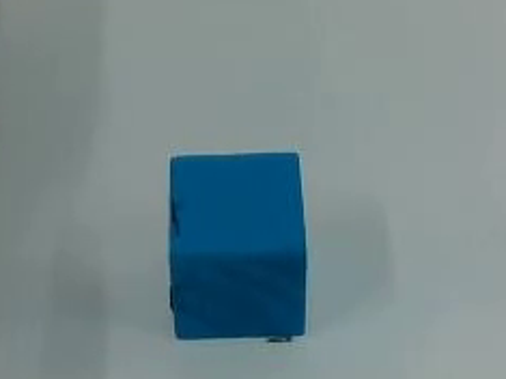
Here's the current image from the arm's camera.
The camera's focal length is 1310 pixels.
What's the span of the blue cube at <237, 244> along its longest direction?
About 0.068 m, I think.
The blue cube at <237, 244>: how wide?
Around 0.048 m, I'd say.
depth from camera for the blue cube at <237, 244>
Its depth is about 0.453 m.
